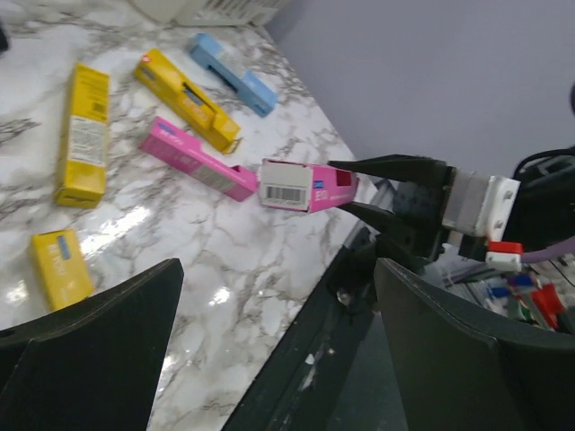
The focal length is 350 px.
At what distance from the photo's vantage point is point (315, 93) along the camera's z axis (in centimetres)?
85.2

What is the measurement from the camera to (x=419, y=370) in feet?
0.311

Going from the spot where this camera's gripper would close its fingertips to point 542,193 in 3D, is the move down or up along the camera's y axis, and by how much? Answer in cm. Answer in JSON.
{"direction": "up", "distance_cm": 3.9}

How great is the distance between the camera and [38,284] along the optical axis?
0.317 meters

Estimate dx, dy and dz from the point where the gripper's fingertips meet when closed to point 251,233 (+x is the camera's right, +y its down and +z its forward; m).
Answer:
(-0.050, 0.001, 0.367)

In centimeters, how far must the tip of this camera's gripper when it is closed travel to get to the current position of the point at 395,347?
5.8

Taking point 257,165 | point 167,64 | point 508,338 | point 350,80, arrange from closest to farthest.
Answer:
point 508,338, point 167,64, point 257,165, point 350,80

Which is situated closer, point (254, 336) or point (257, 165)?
point (254, 336)

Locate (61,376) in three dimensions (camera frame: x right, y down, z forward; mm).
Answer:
(-48, 33, 73)

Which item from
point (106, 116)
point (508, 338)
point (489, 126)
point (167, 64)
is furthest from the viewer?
point (489, 126)

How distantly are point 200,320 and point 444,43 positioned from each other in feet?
2.236

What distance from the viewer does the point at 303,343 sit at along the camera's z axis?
503 millimetres

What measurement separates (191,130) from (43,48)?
0.633ft

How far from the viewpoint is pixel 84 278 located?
0.310 metres

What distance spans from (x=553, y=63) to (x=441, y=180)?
1.850 feet

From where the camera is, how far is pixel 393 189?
897 mm

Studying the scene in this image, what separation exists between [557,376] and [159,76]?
516mm

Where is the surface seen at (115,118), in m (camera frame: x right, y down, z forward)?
(-0.218, -0.126, 0.436)

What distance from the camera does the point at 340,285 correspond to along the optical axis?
60.0cm

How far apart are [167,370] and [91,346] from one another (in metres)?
0.319

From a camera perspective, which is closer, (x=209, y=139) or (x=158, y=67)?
(x=158, y=67)

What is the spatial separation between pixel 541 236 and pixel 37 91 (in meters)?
0.517

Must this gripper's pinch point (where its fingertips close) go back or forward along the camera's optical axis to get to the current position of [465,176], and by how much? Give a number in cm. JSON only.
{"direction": "forward", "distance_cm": 9.4}

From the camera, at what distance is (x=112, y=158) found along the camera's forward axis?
1.356ft

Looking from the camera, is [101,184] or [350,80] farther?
[350,80]

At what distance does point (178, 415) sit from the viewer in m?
0.355

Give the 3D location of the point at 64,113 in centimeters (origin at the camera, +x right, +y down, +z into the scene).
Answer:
(-25.5, -12.0, 39.3)
